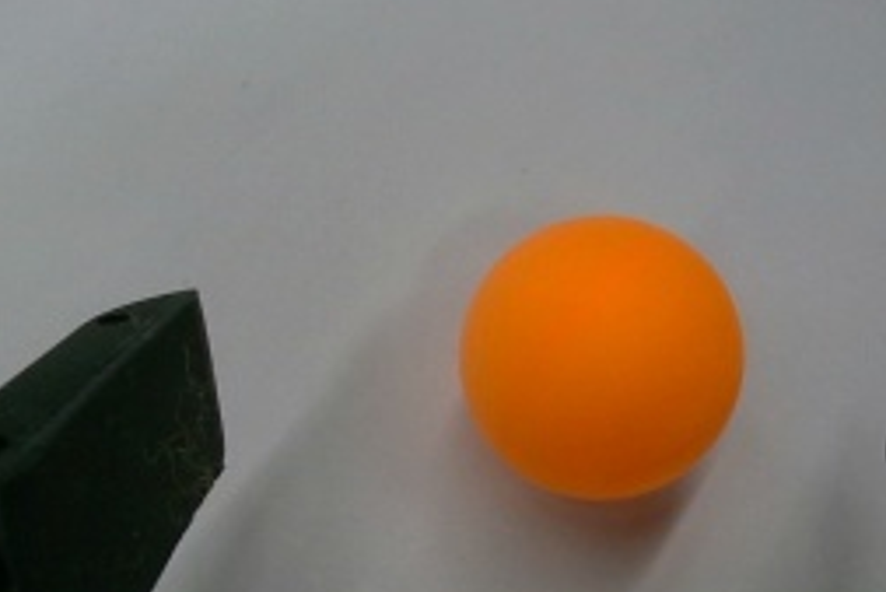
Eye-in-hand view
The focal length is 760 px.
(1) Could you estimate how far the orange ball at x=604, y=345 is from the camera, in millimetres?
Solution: The orange ball at x=604, y=345 appears at a camera distance of 91 mm.
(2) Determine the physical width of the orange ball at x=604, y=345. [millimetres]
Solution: The breadth of the orange ball at x=604, y=345 is about 37 mm.
